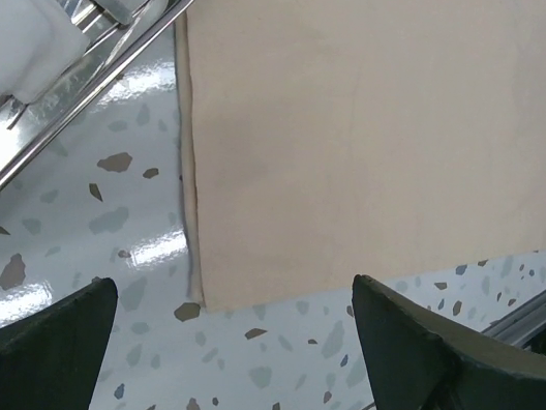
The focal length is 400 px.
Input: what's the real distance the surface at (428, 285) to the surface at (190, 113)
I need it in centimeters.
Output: 27.5 cm
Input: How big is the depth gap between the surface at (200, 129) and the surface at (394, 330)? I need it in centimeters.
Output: 15.5 cm
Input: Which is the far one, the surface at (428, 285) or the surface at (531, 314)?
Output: the surface at (531, 314)
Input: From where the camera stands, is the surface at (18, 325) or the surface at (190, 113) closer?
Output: the surface at (18, 325)
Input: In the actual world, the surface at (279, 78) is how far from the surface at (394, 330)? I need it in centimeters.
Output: 21.8 cm
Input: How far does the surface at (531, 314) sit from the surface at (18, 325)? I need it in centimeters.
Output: 53.4 cm
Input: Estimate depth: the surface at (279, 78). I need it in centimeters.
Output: 28.5 cm
